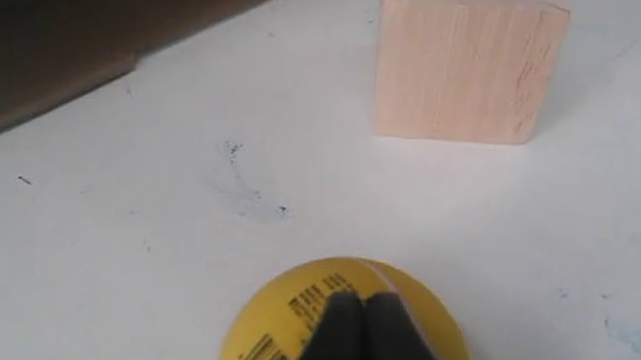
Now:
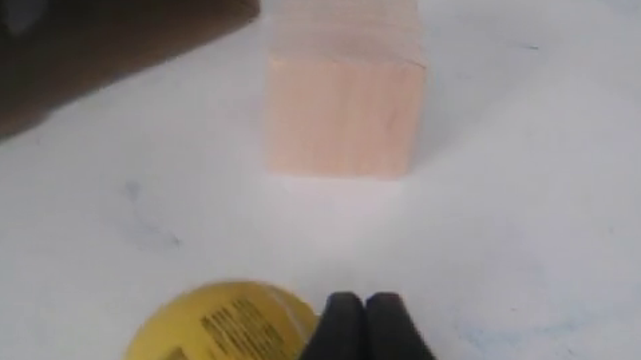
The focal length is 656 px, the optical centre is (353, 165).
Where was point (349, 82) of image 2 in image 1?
[480, 29]
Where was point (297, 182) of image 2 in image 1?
[407, 146]
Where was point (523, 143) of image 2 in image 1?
out of view
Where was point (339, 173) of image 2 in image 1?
[454, 136]
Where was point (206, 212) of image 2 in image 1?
[307, 178]
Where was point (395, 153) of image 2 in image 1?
[523, 114]
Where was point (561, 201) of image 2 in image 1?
out of view
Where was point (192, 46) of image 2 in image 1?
out of view
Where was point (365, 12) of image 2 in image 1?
out of view
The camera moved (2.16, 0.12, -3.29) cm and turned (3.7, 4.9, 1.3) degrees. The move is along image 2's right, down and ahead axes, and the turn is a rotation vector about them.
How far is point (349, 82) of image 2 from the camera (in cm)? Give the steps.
Match in image 1: (480, 29)
Lens distortion: small
Without the rotation = (480, 29) rotated by (-3.7, -4.9, -1.3) degrees = (419, 72)
Parallax in x = 419 - 349 = 70 px
Pixels from centre = 419 - 353 = 66 px
Depth = (focal length * move right - pixels from centre * move ahead) / parallax = (656 * 2.16 - 66 * (-3.29)) / 70 = (1416.96 - (-217.14)) / 70 = 1634.1 / 70 = 23.3 cm
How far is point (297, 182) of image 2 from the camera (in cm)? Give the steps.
Match in image 1: (407, 146)
Lens distortion: small
Without the rotation = (407, 146) rotated by (-3.7, -4.9, -1.3) degrees = (351, 188)
Parallax in x = 351 - 297 = 54 px
Pixels from centre = 351 - 353 = -2 px
Depth = (focal length * move right - pixels from centre * move ahead) / parallax = (656 * 2.16 - (-2) * (-3.29)) / 54 = (1416.96 - 6.58) / 54 = 1410.38 / 54 = 26.1 cm
